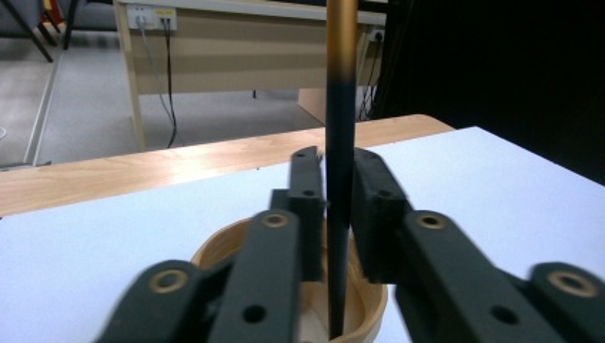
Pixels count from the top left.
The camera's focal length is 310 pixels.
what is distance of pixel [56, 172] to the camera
The camera is 0.3 m from pixel [56, 172].

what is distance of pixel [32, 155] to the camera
The camera is 1.5 m from pixel [32, 155].

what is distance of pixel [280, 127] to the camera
The camera is 2.0 m from pixel [280, 127].

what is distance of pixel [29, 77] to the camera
The camera is 2.2 m from pixel [29, 77].

